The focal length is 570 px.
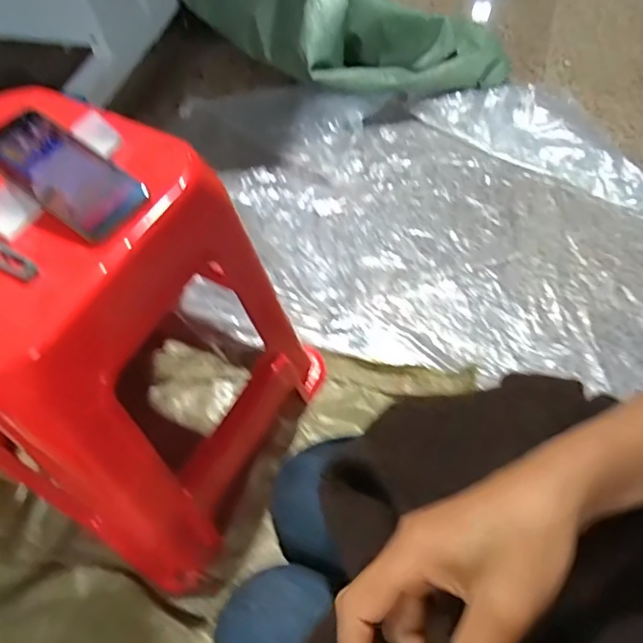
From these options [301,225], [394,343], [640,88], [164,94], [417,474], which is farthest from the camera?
[164,94]

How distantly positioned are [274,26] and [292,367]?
2.830 feet

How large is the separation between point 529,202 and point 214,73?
2.909 feet

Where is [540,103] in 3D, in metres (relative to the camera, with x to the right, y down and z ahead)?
(0.499, -0.497, 1.293)

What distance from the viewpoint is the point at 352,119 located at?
126.0cm

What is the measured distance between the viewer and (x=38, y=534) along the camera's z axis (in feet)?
2.85

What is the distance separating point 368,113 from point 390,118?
0.06 m

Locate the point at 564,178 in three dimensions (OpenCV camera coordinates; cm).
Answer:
(51.3, -30.3, 119.9)

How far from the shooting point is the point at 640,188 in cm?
116.1

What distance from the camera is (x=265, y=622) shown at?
423mm

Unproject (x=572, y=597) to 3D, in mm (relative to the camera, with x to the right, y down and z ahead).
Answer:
(147, 161, 338)

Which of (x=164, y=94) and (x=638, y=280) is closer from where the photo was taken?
(x=638, y=280)

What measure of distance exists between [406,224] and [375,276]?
0.497ft

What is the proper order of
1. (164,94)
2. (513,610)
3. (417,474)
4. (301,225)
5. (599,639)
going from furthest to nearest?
(164,94) → (301,225) → (417,474) → (599,639) → (513,610)

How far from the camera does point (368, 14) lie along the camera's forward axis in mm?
1267

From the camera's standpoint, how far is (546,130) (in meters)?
1.27

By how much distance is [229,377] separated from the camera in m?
0.97

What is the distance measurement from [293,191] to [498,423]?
0.91 m

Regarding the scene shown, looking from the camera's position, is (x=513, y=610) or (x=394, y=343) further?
(x=394, y=343)

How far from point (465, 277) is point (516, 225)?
6.99 inches

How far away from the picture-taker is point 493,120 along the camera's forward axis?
130.3cm

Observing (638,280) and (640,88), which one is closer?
(638,280)

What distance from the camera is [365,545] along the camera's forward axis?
0.37 m
